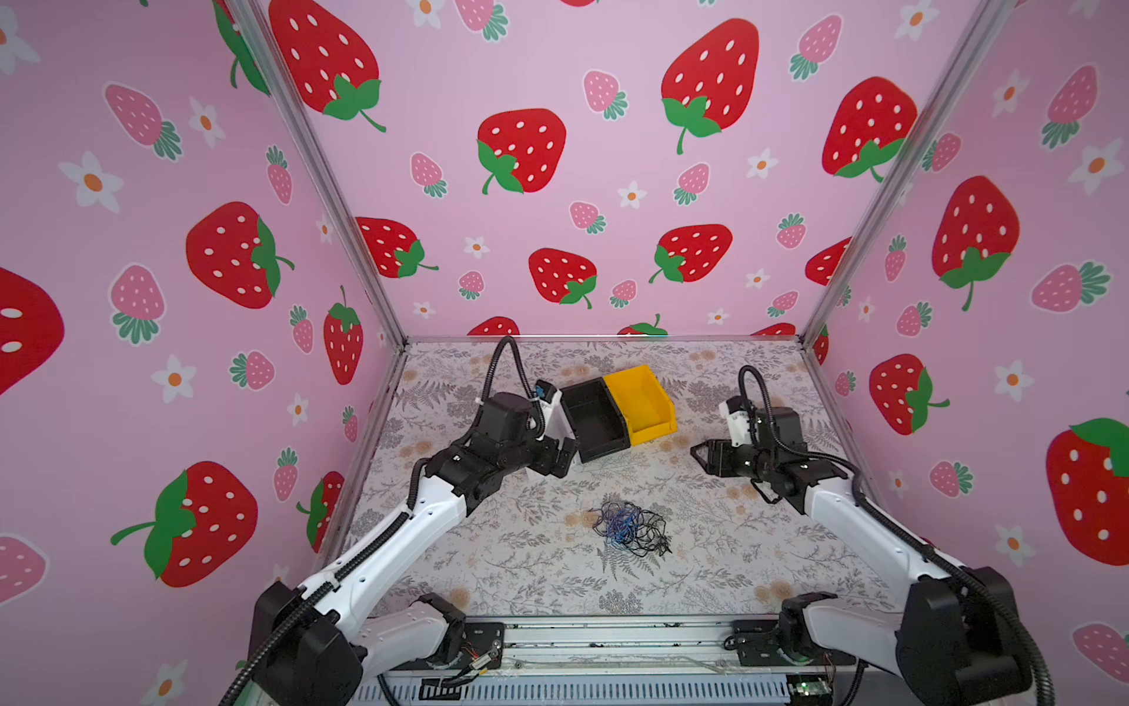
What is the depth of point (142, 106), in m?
0.546
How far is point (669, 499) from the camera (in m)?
0.932
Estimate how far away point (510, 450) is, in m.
0.641
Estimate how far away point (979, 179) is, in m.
0.730
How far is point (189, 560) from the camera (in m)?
0.604
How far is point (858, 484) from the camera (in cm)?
57.1
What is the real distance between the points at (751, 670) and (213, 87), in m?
1.296
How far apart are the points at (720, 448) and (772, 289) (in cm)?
59.5
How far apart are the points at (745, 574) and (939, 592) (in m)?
0.451
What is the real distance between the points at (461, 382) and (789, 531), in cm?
84.3
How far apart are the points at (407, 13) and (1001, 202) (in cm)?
102.7
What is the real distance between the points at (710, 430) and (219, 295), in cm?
98.4
